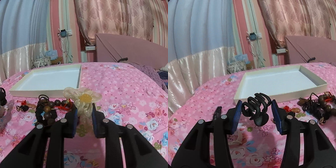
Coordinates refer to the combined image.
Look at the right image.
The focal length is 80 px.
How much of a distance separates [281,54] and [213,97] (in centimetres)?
114.0

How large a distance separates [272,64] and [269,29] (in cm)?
55.5

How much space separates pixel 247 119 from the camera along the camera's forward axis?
0.20 metres

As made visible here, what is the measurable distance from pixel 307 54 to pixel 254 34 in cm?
86.6

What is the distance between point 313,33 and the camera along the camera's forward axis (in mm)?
848

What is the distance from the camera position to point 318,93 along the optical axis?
0.20 metres

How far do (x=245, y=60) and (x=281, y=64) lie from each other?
1.855 feet

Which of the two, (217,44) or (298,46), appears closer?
(217,44)

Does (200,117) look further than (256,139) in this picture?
Yes

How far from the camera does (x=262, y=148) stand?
0.12 m

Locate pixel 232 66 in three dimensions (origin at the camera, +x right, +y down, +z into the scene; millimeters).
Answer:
(-215, -189, 832)

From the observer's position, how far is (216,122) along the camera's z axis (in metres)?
0.07

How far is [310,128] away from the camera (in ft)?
0.17

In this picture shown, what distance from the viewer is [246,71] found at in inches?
22.23

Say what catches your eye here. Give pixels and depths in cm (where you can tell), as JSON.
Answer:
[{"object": "shallow white tray", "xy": [319, 88], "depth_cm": 19.5}, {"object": "dark slim hair clip", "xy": [217, 112], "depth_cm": 17.6}, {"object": "red-knotted charm", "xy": [289, 109], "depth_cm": 17.4}, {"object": "wooden bead bracelet", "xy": [333, 105]}]

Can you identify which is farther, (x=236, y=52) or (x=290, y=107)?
(x=236, y=52)

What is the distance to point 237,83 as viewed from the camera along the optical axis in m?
0.41

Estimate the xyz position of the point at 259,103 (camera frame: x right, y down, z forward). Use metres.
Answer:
(0.010, 0.028, 0.113)
